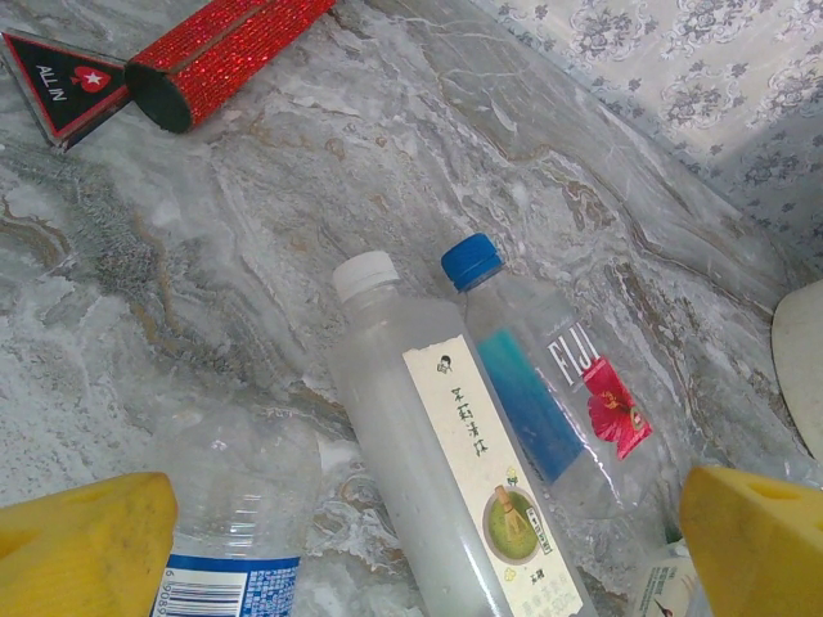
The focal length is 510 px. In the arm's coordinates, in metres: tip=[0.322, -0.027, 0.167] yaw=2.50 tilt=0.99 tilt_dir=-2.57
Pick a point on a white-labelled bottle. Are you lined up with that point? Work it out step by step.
White-labelled bottle: pixel (441, 450)
Where the gripper would land if it went straight down: (257, 530)
Gap right in the picture ≈ 0.058 m
Gap up in the picture ≈ 0.029 m
Picture right, in the arm's axes = (cos(yaw), sin(yaw)) = (cos(2.50), sin(2.50)) = (-0.801, 0.598)
Picture up, in the arm's axes = (-sin(yaw), cos(yaw)) = (-0.598, -0.801)
Move = gap right × picture right + gap up × picture up = 0.058 × (-0.801, 0.598) + 0.029 × (-0.598, -0.801) = (-0.064, 0.011) m
Goal = tip + move = (0.322, -0.027) + (-0.064, 0.011) = (0.258, -0.016) m
Distance to move = √((-0.064)² + 0.011²) = 0.065 m
Lined up (within 0.02 m)? 0.065 ≥ 0.02, so no
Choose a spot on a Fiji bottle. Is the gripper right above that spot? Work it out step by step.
Fiji bottle: pixel (581, 427)
Where the gripper would land if it went straight down: (257, 530)
Gap right in the picture ≈ 0.141 m
Gap up in the picture ≈ 0.049 m
Picture right, in the arm's axes = (cos(yaw), sin(yaw)) = (cos(2.50), sin(2.50)) = (-0.801, 0.598)
Picture up, in the arm's axes = (-sin(yaw), cos(yaw)) = (-0.598, -0.801)
Move = gap right × picture right + gap up × picture up = 0.141 × (-0.801, 0.598) + 0.049 × (-0.598, -0.801) = (-0.142, 0.045) m
Goal = tip + move = (0.322, -0.027) + (-0.142, 0.045) = (0.180, 0.018) m
Distance to move = √((-0.142)² + 0.045²) = 0.149 m
Lined up (within 0.02 m)? 0.149 ≥ 0.02, so no
